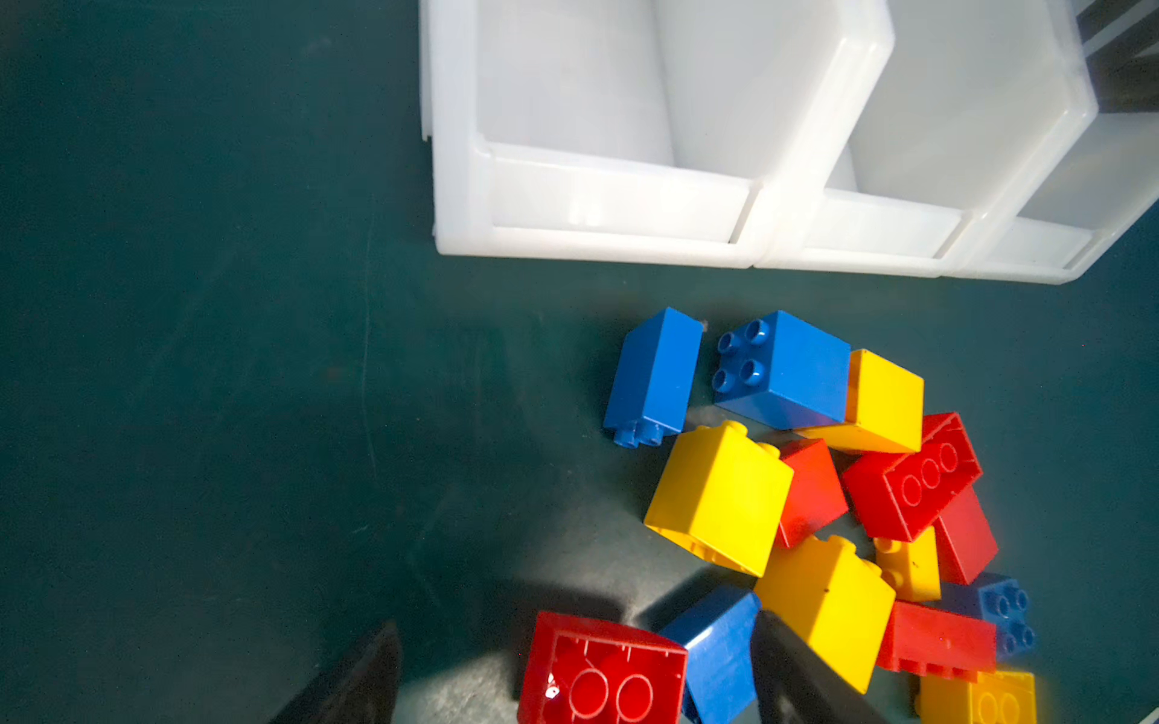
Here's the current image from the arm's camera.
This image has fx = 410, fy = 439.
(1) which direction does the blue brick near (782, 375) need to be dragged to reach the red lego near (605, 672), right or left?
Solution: left
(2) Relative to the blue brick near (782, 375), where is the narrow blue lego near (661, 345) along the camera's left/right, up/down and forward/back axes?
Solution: 49mm to the left; 9mm up; 16mm back
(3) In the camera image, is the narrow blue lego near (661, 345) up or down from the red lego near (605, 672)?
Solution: up
